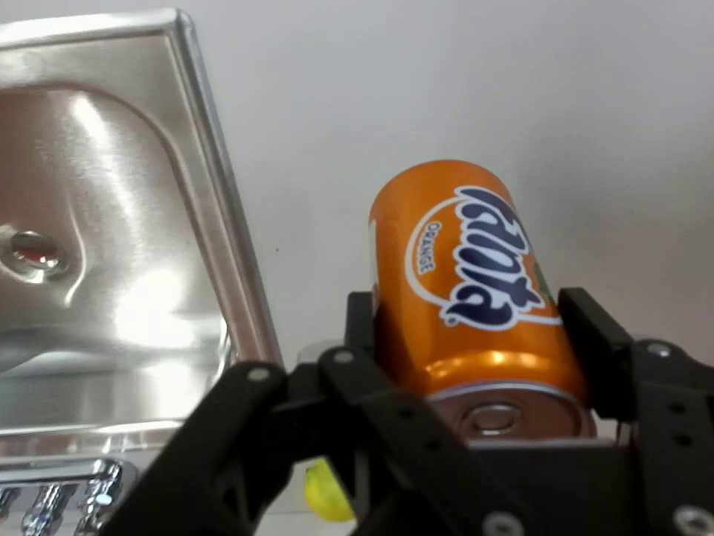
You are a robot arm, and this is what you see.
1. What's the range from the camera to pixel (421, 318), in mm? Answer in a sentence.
Looking through the camera, pixel (421, 318) is about 143 millimeters away.
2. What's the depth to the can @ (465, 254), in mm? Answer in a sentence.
As far as I can tell, the can @ (465, 254) is 152 millimeters from the camera.
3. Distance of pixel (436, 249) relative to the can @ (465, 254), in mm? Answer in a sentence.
The distance of the can @ (465, 254) from pixel (436, 249) is about 9 millimeters.
